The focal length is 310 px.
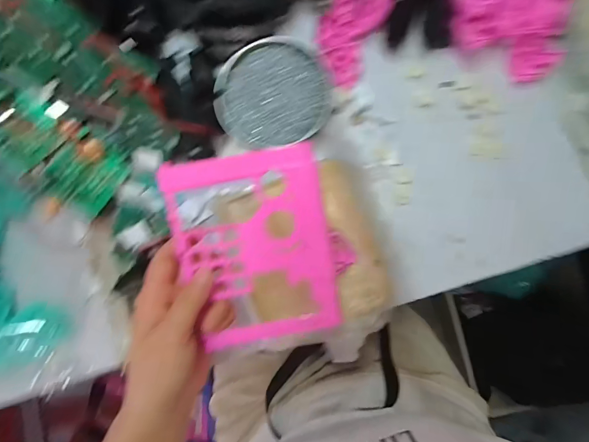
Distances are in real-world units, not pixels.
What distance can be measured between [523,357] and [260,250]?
0.932 meters

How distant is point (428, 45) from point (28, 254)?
561 millimetres

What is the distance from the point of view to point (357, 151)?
0.377m

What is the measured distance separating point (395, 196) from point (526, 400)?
84.1cm

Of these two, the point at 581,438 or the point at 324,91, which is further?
the point at 581,438

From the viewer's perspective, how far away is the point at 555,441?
2.538 ft

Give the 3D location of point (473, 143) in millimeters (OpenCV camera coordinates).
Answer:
(216, -94, 366)

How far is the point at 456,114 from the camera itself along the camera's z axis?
37.1cm

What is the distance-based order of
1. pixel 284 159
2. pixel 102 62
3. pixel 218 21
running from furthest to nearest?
pixel 218 21 > pixel 102 62 > pixel 284 159

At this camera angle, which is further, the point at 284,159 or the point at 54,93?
the point at 54,93

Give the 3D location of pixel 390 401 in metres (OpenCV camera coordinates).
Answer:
(0.110, 0.204, 0.357)

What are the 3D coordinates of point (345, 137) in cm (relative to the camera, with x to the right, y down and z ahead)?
(6.4, -10.3, 37.8)

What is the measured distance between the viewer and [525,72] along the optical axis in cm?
35.7

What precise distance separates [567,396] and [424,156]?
0.823 m

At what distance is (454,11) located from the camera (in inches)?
13.88

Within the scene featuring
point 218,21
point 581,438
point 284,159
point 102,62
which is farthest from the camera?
point 581,438

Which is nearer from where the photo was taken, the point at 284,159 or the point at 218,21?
the point at 284,159

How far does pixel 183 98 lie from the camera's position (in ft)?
1.236

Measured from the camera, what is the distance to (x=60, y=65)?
0.343m

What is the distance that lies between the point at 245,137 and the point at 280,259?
18.5 cm

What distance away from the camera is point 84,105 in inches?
14.16

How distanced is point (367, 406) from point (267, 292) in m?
0.177

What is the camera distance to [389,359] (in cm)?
40.2
